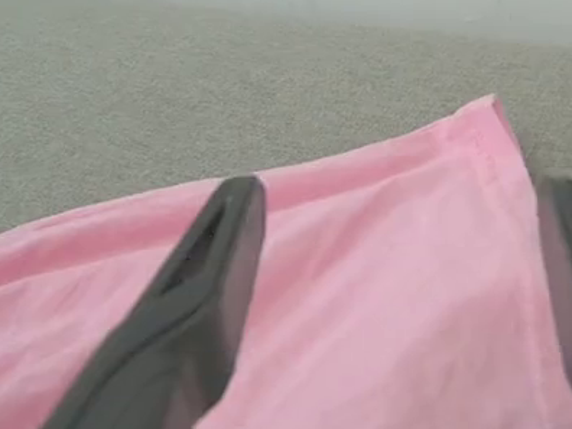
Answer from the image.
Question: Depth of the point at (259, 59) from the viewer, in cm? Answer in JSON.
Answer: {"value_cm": 41.4}

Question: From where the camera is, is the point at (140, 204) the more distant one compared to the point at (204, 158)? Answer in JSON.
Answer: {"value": false}

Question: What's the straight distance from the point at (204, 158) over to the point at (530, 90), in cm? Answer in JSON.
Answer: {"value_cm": 16.2}

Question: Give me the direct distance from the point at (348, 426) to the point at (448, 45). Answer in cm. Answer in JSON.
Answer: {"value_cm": 24.9}

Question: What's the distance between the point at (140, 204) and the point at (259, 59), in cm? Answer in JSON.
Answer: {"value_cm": 15.1}

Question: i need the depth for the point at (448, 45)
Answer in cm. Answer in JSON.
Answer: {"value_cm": 38.6}

